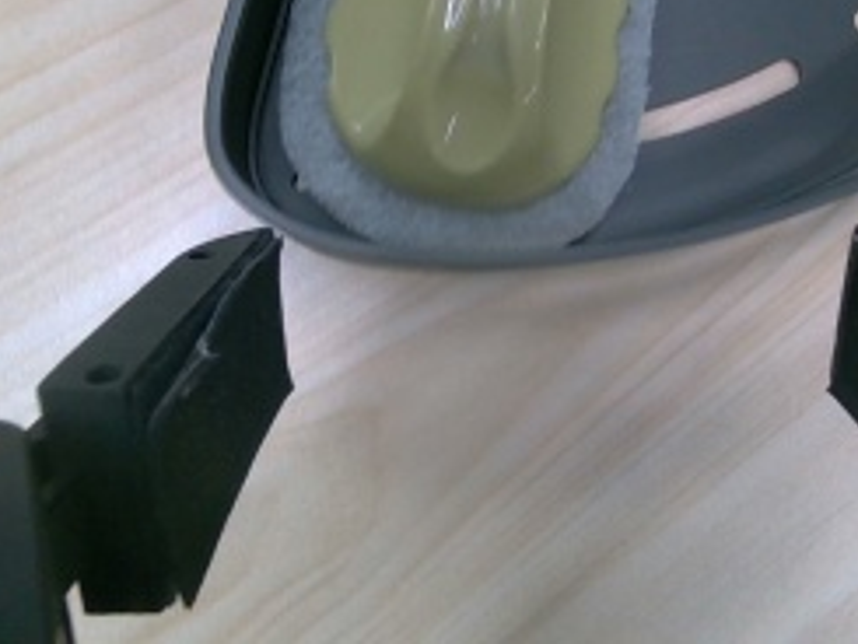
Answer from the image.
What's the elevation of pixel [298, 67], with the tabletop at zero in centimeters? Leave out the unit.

2.3

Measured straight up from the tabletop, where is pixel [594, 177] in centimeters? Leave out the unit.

2.8

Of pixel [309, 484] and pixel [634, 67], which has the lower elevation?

pixel [309, 484]

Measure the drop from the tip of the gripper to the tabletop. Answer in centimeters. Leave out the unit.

7.4

